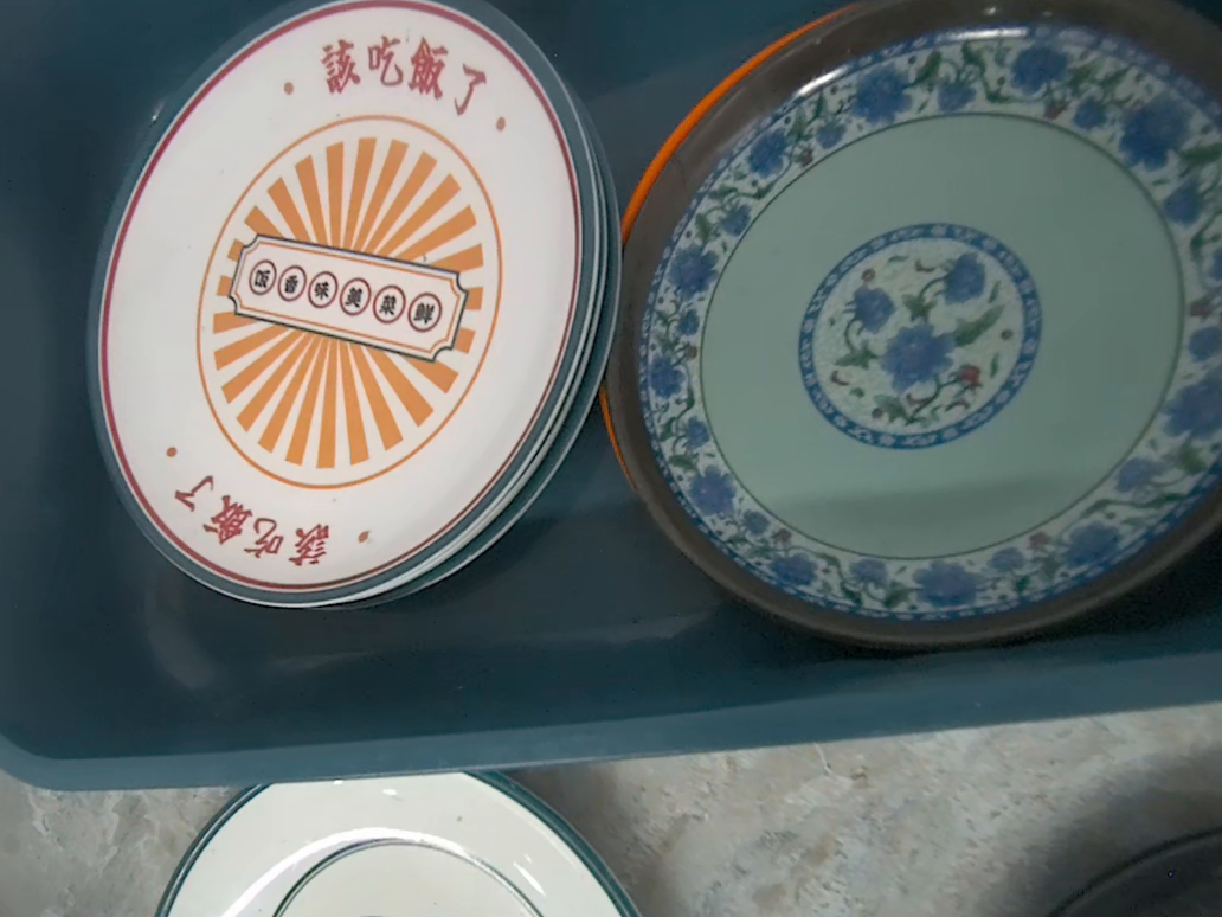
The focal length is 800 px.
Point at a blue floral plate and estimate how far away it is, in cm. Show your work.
Position in the image: (968, 365)
Endpoints: (785, 50), (1159, 569)
Apparent size = √((1159 - 785)² + (569 - 50)²) = 640 px
Real size ≈ 15.0 cm
Distance = focal length · real size / apparent size = 800 · 15.0 / 640 = 18.8 cm
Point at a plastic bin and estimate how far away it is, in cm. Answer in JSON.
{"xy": [573, 651], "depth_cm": 23.7}
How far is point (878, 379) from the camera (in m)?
0.209
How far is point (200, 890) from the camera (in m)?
0.274
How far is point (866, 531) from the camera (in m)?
0.206
